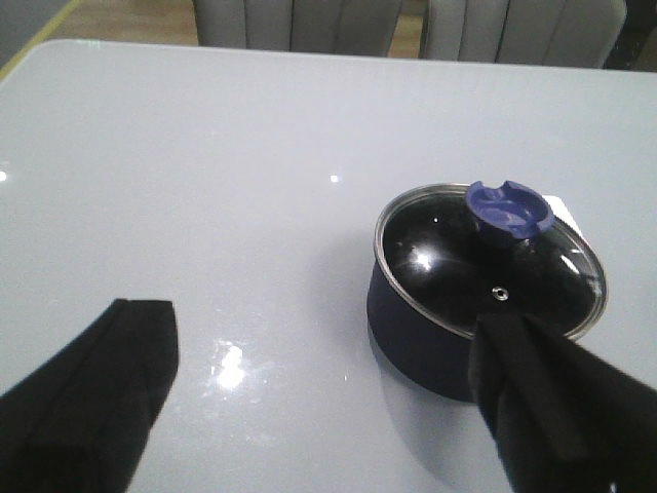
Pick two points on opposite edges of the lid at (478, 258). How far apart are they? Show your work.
Physical size ≈ 17.2 cm
Opposite edges: (377, 258), (597, 260)
Size in pixels = √((597 - 377)² + (260 - 258)²) = 220 px
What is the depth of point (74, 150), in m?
0.58
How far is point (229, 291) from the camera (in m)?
0.45
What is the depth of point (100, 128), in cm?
61.6
